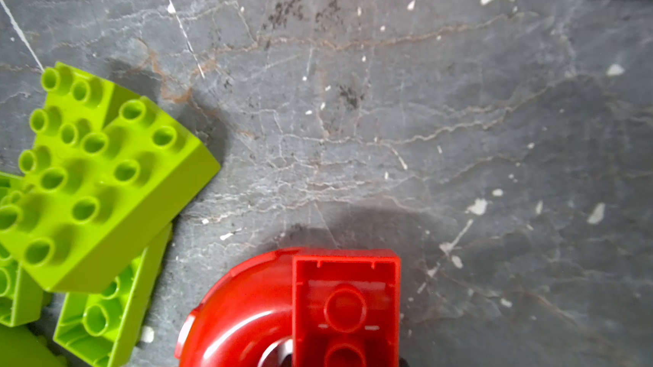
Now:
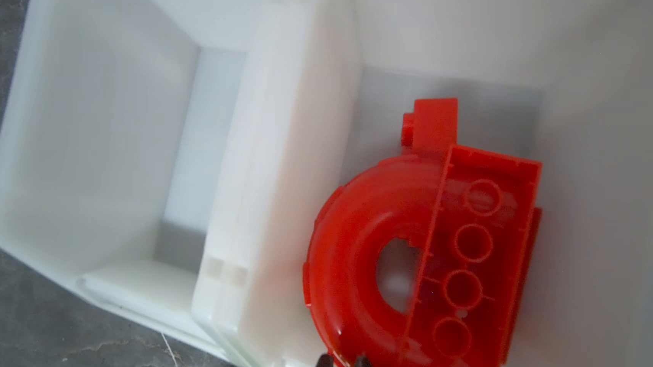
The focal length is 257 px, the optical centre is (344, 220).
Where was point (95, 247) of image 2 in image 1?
out of view
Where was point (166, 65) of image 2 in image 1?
out of view
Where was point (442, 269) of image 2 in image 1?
moved
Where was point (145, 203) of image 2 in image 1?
out of view
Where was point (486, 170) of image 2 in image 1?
moved
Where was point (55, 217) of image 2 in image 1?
out of view
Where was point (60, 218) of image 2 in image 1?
out of view
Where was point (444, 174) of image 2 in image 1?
moved
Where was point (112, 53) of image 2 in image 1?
out of view
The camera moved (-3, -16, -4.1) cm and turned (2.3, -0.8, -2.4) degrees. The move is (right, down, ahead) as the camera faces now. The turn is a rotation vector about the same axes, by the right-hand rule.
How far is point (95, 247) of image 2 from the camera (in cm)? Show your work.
Match in image 1: out of view, so can't triangulate
Depth by eye ~ 14.9 cm
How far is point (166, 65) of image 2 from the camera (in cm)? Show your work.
Match in image 1: out of view, so can't triangulate
Depth by eye ~ 16.6 cm
